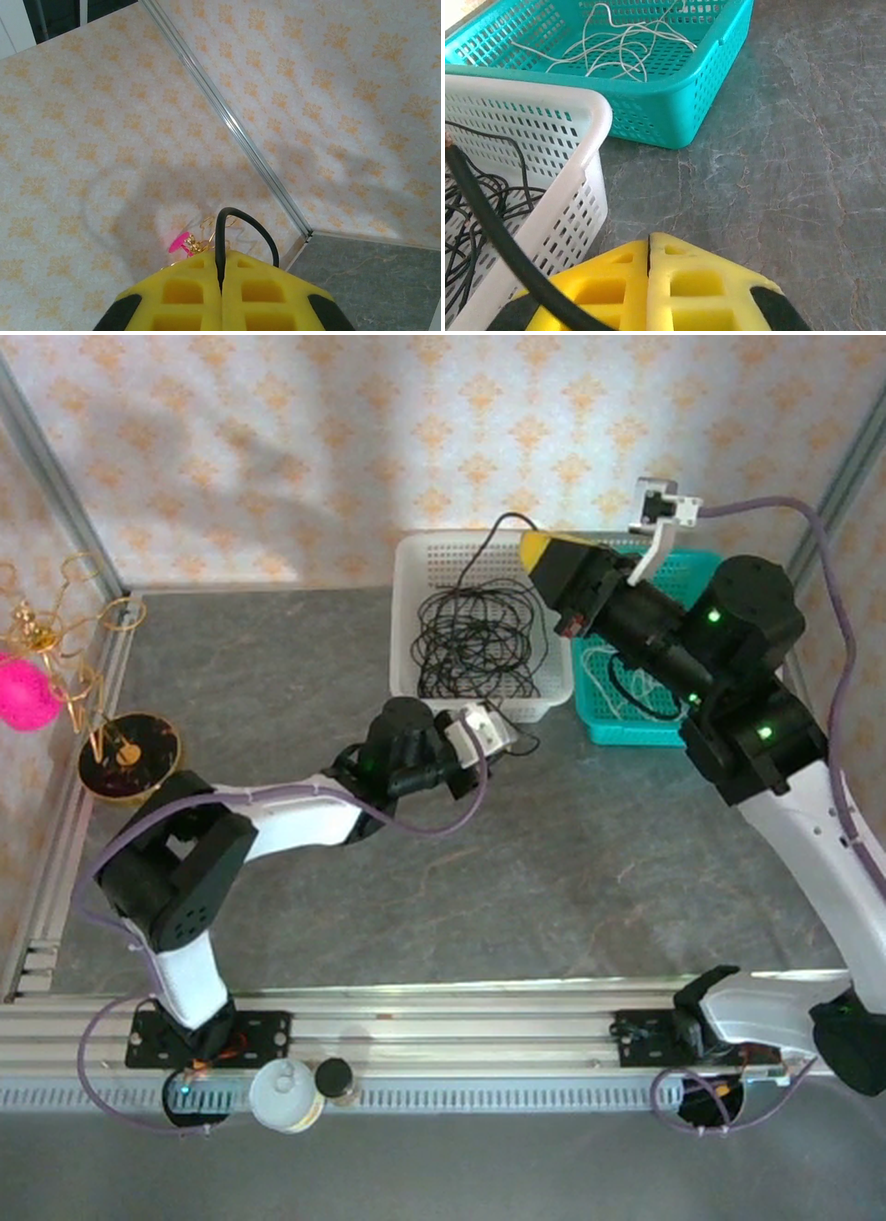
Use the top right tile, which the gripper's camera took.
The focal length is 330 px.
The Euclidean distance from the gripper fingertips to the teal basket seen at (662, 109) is 15.8 centimeters.
